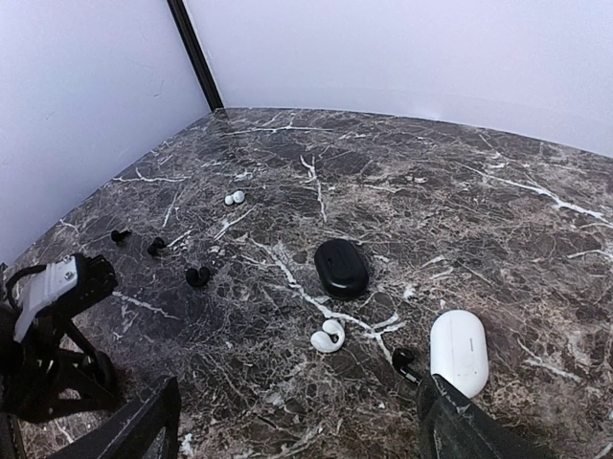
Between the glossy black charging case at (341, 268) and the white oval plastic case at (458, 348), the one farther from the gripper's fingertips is the glossy black charging case.
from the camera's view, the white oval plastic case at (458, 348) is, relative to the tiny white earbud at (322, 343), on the right.
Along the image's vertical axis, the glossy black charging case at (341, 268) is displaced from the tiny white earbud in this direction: up.
